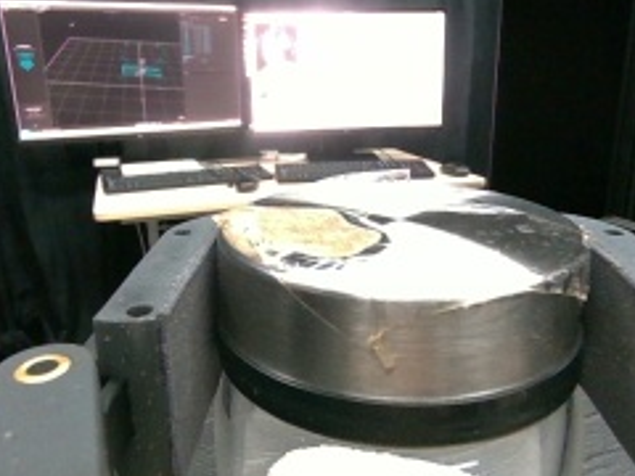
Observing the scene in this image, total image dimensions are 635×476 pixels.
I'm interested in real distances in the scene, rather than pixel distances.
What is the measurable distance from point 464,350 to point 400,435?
0.043 ft

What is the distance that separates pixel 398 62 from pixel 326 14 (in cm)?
26.0

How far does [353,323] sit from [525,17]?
1.29 meters

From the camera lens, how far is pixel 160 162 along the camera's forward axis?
176.4 cm

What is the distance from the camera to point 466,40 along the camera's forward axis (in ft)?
6.97

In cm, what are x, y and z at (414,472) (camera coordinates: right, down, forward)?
(1.2, 2.9, 7.1)

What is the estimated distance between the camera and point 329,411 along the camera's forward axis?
7.2cm

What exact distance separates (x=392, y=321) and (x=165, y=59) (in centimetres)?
174.3

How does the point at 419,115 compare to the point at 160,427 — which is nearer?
the point at 160,427

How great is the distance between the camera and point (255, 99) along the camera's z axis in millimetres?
1743

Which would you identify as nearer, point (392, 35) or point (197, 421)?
point (197, 421)

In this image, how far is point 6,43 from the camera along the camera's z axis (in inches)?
60.66

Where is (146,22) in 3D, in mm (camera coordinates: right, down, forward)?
(-483, -613, 1629)

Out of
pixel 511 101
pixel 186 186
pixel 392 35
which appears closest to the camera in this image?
pixel 511 101

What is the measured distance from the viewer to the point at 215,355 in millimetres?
90

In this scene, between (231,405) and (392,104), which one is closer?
(231,405)

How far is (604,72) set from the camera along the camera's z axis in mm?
1193

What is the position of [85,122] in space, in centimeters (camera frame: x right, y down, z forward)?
(-65.6, -32.8, 164.1)

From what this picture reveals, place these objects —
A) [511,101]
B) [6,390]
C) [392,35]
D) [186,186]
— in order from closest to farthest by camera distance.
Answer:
1. [6,390]
2. [511,101]
3. [186,186]
4. [392,35]

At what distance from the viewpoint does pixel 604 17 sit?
1.16m

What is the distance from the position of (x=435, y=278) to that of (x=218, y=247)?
0.109 feet

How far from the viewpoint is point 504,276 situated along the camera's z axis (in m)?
0.07

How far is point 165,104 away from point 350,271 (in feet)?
5.67
